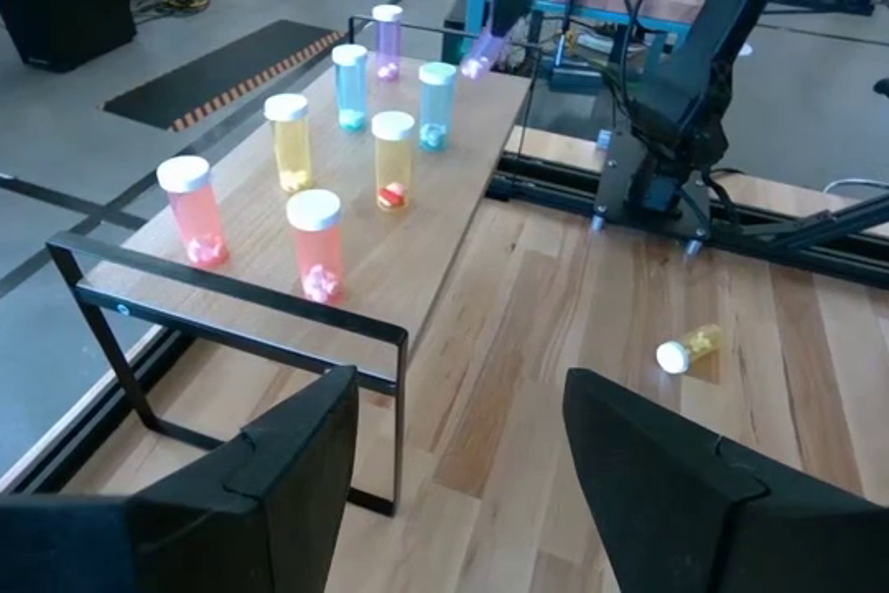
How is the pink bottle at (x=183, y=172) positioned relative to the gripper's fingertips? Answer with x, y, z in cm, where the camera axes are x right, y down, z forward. (-13.7, -8.7, 17.1)
